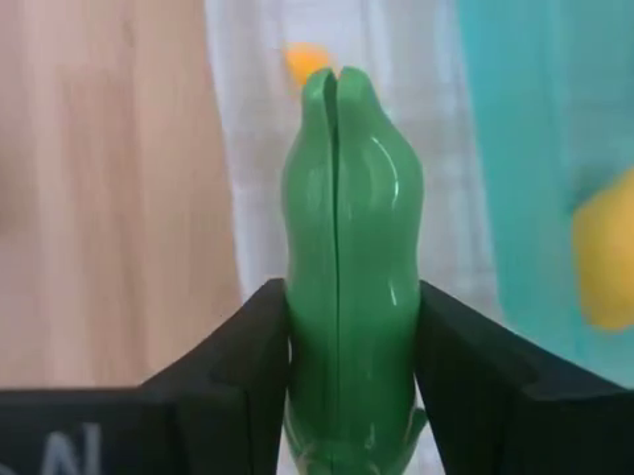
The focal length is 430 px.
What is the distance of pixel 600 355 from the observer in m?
0.193

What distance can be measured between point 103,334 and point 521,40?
226 millimetres

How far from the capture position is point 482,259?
7.48 inches

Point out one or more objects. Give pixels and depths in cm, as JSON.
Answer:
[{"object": "green toy vegetable", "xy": [353, 198], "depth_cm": 8.0}]

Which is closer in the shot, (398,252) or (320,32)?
(398,252)

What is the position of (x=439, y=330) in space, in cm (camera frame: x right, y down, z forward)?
(2.3, 1.8, 8.2)

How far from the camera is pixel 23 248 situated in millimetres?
190

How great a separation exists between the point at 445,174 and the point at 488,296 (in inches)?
2.24

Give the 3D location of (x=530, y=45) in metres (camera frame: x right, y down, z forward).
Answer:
(0.091, -0.082, 0.184)

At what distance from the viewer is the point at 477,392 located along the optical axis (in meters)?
0.069

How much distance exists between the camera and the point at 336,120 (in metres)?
0.082

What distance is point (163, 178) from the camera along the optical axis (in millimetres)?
189

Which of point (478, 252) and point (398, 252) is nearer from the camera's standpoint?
point (398, 252)

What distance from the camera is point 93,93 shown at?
18.6 cm

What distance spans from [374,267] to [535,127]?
0.144 metres

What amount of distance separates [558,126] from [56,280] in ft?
0.765

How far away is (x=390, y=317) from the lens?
8.3 centimetres
